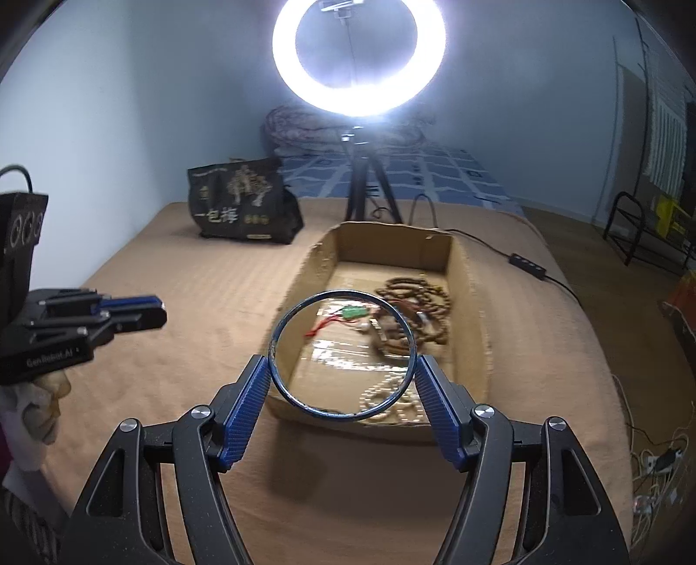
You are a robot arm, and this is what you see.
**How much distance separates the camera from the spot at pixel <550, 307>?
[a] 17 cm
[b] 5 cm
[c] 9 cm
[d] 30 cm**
d

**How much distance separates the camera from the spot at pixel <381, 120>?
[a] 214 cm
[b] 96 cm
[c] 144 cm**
b

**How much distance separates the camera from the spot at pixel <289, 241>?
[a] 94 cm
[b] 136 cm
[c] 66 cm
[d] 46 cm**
d

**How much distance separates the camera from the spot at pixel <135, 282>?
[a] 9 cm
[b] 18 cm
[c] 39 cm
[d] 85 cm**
c

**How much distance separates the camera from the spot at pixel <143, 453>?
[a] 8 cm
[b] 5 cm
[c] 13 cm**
b

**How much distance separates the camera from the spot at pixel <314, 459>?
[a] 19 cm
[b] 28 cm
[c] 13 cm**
a

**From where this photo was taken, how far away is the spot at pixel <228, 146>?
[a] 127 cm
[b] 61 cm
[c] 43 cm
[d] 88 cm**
d

